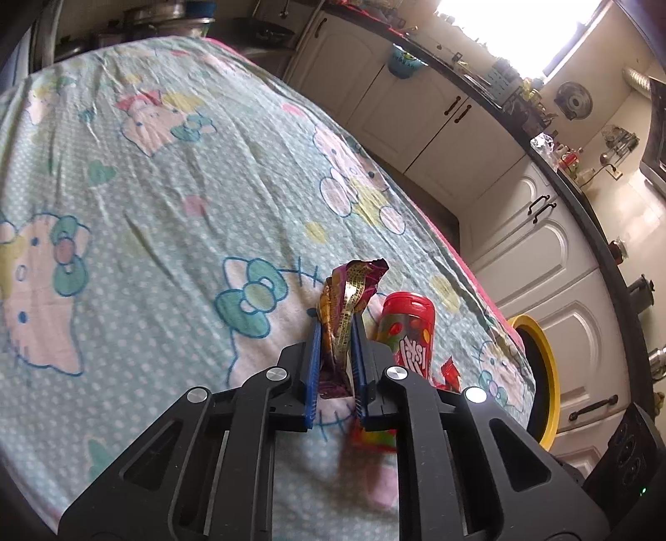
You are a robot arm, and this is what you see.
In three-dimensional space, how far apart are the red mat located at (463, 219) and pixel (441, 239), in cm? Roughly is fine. Red mat not visible.
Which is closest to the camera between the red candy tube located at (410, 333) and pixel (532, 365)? red candy tube located at (410, 333)
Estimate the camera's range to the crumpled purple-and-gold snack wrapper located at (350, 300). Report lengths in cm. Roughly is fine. 12
